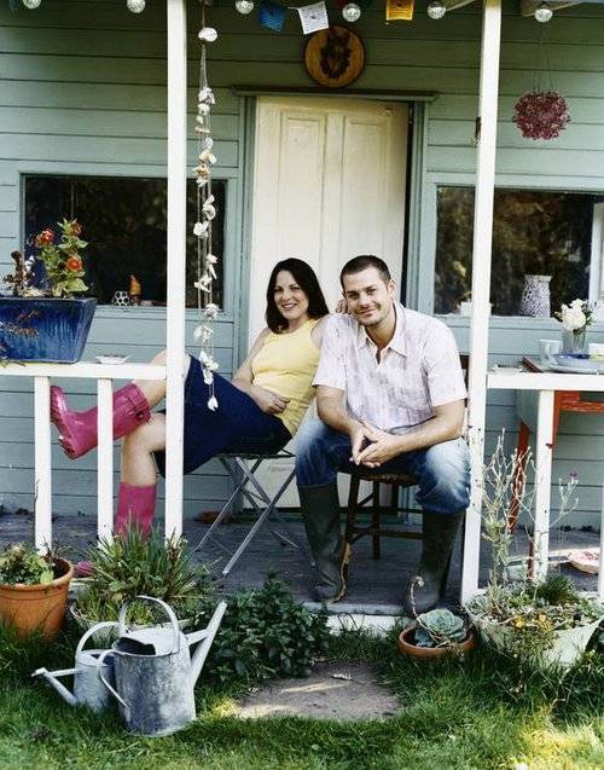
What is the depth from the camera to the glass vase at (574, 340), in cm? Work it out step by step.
Edge pixels: (574, 330), (574, 356)
Physical size across the line of sight ≈ 11.7 cm
Size in pixels = 356 − 330 = 26 px
Focal length ≈ 1080 px
Depth = focal length × physical size ÷ size in pixels = 1080 × 11.7 ÷ 26 = 486.0 cm
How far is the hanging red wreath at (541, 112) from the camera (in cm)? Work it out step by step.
Edge pixels: (512, 116), (570, 115)
Physical size across the line of sight ≈ 27.1 cm
Size in pixels = √((570 − 512)² + (116 − 115)²) = 58 px
Depth = focal length × physical size ÷ size in pixels = 1080 × 27.1 ÷ 58 = 504.6 cm
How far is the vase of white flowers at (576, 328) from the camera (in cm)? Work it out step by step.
Edge pixels: (575, 299), (575, 356)
Physical size across the line of sight ≈ 25.2 cm
Size in pixels = 356 − 299 = 57 px
Depth = focal length × physical size ÷ size in pixels = 1080 × 25.2 ÷ 57 = 477.5 cm
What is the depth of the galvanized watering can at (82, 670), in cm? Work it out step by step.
Edge pixels: (98, 622), (98, 712)
Physical size across the line of sight ≈ 28.1 cm
Size in pixels = 712 − 622 = 90 px
Depth = focal length × physical size ÷ size in pixels = 1080 × 28.1 ÷ 90 = 337.2 cm
